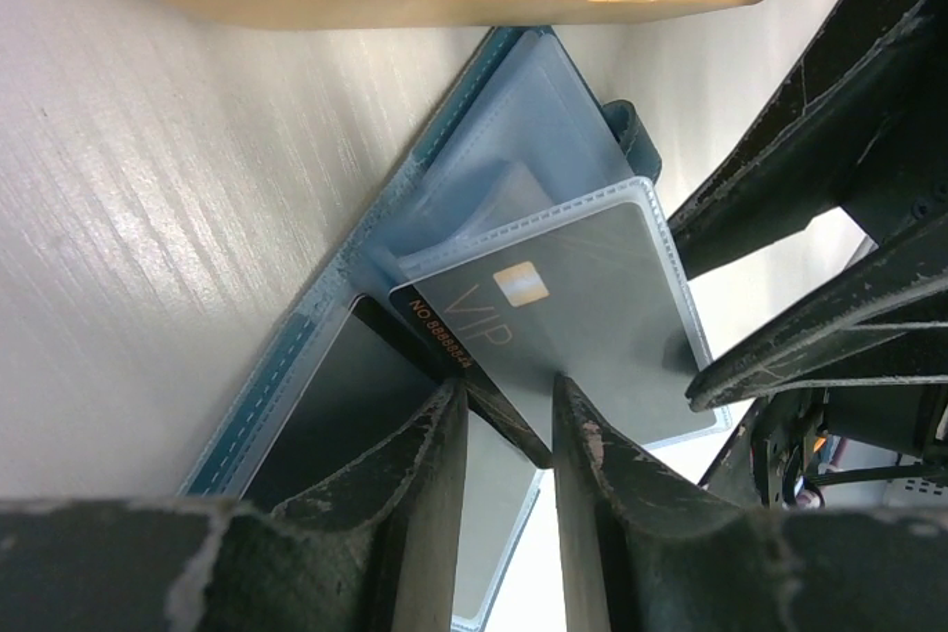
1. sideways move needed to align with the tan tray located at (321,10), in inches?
1.1 left
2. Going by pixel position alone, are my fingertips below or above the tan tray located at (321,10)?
below
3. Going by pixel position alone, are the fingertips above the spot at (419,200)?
no
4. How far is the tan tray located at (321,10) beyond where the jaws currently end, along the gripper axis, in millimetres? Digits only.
15
